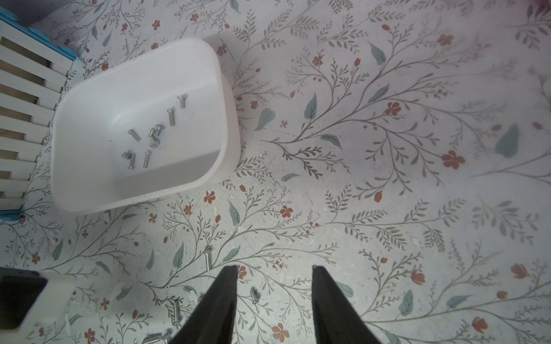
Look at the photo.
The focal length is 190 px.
Hey, is the screw seen at x=171, y=111 within 6 inches of your fingertips right now? True or false?
false

